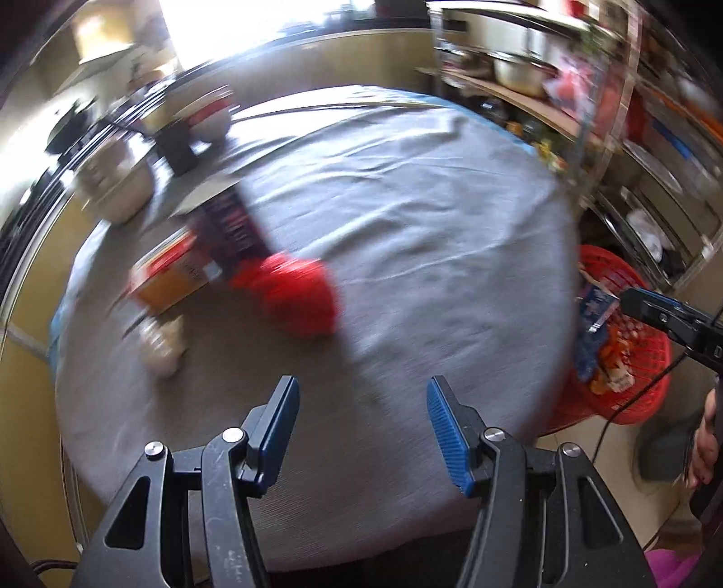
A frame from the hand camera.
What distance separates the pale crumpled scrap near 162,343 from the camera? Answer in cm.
18.8 cm
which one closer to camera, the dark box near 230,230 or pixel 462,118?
the dark box near 230,230
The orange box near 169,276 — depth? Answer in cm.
21.5 cm
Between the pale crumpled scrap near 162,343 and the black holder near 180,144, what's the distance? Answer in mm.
418 mm
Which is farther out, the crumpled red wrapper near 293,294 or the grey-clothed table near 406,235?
the grey-clothed table
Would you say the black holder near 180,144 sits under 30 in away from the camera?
yes
